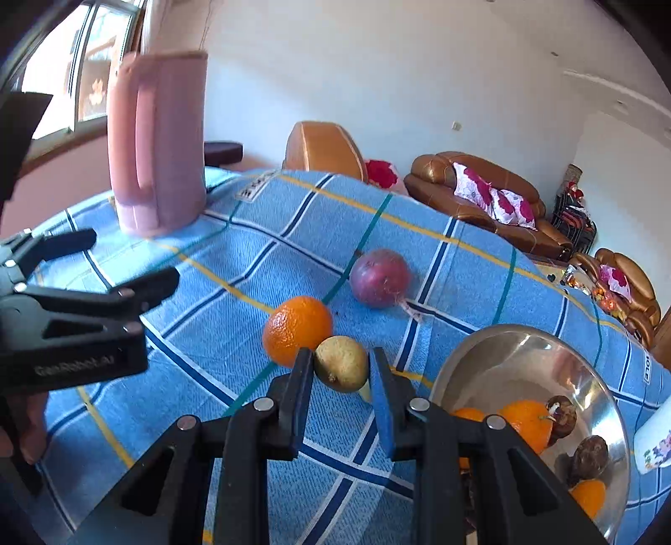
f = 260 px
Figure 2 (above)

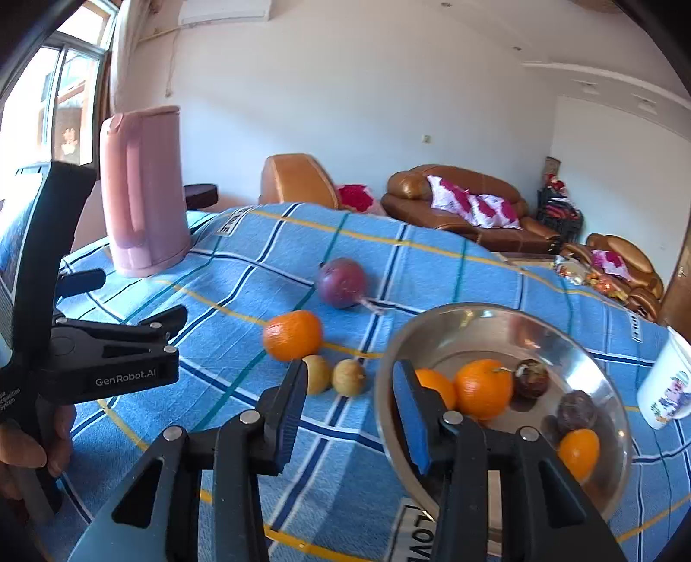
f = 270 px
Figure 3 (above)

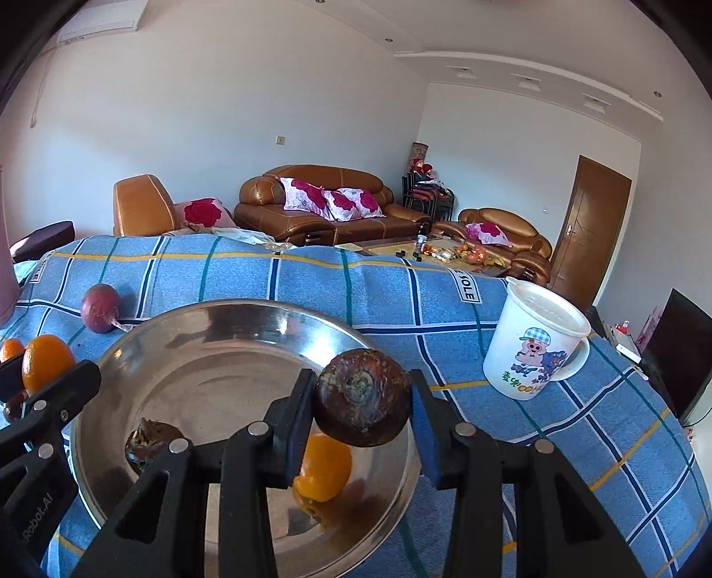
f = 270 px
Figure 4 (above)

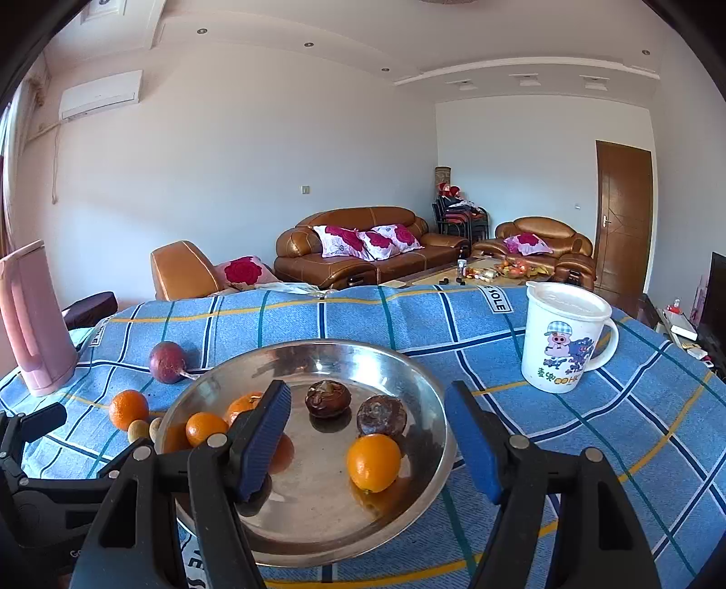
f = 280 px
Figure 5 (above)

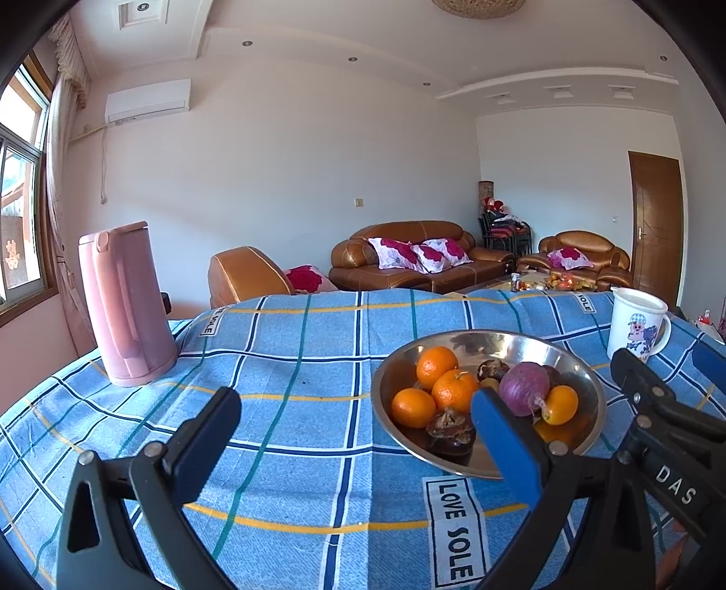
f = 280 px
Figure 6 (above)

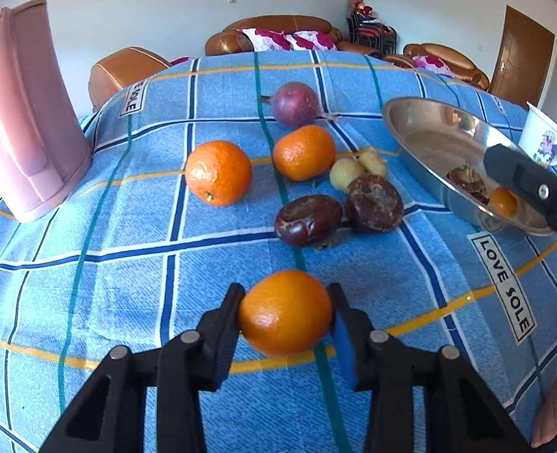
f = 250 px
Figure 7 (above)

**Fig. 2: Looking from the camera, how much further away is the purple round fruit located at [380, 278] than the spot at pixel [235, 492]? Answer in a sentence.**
The gap is 16.1 cm.

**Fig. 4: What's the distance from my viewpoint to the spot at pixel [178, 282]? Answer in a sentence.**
I'd estimate 24.9 cm.

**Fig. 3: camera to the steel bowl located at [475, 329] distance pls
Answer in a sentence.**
I'd say 23.6 cm.

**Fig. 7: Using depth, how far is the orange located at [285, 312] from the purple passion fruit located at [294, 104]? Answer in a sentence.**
They're about 19.9 cm apart.

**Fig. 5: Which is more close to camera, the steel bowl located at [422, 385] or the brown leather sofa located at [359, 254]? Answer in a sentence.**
It's the steel bowl.

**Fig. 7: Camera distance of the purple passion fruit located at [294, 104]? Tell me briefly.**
Roughly 21.8 cm.

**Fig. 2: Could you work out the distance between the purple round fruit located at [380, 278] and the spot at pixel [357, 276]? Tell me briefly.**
About 1.9 cm, straight-line.

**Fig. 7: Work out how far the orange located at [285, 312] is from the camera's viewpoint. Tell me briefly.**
Somewhere near 8.8 cm.

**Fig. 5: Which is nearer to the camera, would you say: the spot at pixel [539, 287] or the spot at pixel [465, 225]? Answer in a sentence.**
That would be the spot at pixel [539, 287].

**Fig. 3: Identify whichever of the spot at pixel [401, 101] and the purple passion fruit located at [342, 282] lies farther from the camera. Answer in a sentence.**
That's the spot at pixel [401, 101].

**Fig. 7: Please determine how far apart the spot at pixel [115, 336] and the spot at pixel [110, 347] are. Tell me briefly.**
About 0.8 cm, straight-line.

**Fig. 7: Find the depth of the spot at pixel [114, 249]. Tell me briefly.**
Somewhere near 14.6 cm.

